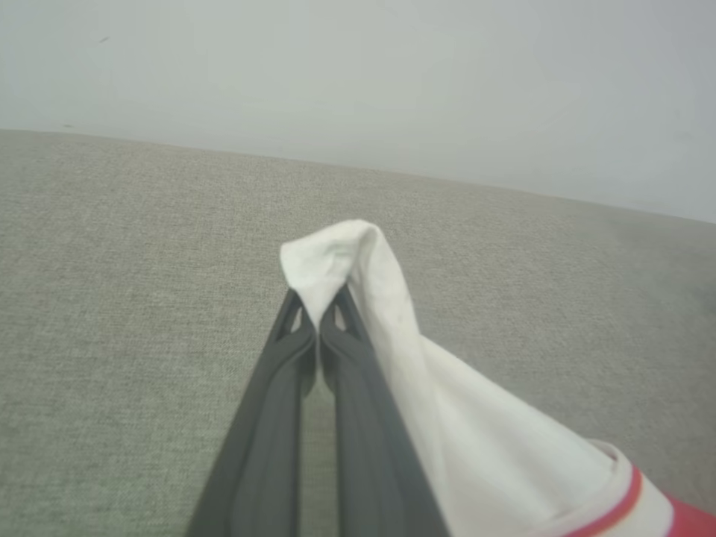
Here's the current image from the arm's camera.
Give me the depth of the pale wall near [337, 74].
0.449 metres.

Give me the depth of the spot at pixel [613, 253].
0.329 metres.

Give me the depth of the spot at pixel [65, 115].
0.432 metres.

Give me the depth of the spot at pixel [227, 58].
0.417 metres.

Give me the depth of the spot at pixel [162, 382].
0.151 metres.

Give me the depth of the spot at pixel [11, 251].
0.181 metres.

